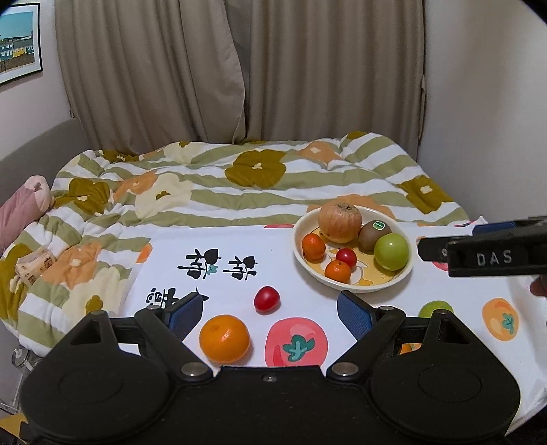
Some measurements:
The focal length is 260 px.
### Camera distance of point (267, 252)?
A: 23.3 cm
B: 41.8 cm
B

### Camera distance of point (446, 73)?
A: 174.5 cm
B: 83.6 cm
B

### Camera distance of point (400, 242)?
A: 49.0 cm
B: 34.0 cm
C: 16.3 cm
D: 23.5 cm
B

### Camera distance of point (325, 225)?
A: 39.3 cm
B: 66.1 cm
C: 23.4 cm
A

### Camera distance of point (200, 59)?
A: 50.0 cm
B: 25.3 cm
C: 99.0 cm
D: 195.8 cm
C

